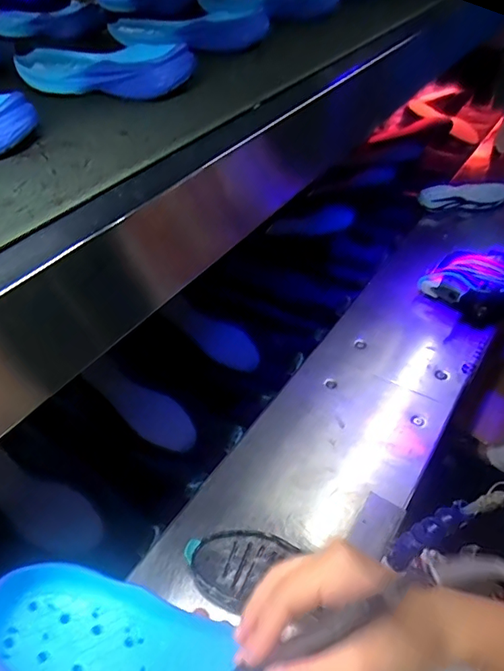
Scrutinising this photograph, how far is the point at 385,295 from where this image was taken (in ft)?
3.351

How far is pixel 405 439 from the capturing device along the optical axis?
716 mm

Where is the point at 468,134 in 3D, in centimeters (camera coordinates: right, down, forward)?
(97.7, -90.5, 223.1)

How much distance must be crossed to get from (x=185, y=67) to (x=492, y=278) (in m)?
0.662

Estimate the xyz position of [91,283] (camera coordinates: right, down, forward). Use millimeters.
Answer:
(-265, -86, 817)

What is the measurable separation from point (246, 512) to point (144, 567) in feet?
0.458

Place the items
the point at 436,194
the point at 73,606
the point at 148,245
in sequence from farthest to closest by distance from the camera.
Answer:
the point at 436,194, the point at 148,245, the point at 73,606

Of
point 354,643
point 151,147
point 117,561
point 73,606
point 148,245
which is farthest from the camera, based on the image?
point 148,245

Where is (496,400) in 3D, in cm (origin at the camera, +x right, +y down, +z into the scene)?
(45.5, 12.2, 92.1)

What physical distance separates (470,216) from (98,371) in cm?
121.5

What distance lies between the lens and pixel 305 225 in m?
1.163

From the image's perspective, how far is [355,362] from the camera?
0.845 m

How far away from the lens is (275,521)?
629mm

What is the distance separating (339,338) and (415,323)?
0.696 ft

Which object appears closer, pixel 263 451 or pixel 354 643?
pixel 354 643

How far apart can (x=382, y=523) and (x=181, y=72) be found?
1.935 feet

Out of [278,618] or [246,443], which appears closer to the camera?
[278,618]

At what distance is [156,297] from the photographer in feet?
3.085

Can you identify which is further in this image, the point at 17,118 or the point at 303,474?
the point at 303,474

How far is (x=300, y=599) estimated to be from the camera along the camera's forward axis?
26.2 cm

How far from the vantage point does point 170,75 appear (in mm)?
558

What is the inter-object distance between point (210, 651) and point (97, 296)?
0.613m

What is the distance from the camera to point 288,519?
62.5cm
